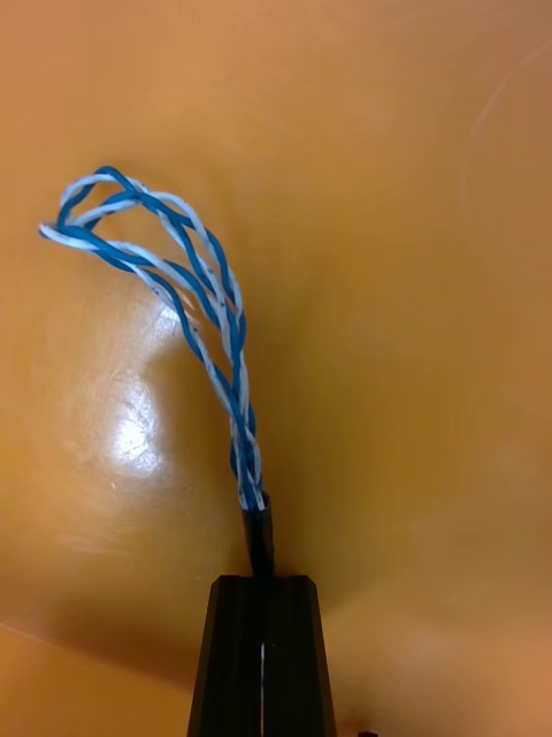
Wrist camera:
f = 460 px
<question>Would you say the point at (262, 598) sits under 40 millimeters away from the camera?</question>
<answer>no</answer>
<question>How far do you reckon the point at (139, 294) is from the point at (175, 53), in millimeters?</question>
<answer>My estimate is 36 millimeters.</answer>
<question>Is the point at (372, 229) less than 30 millimeters from the camera?</question>
<answer>no</answer>
<question>Looking at this photo, what's the depth of the point at (139, 294), in millimeters?</question>
<answer>Looks like 79 millimeters.</answer>
<question>How far are the point at (244, 219) and the point at (372, 229) from each other, in millimeters?</question>
<answer>Just about 20 millimeters.</answer>
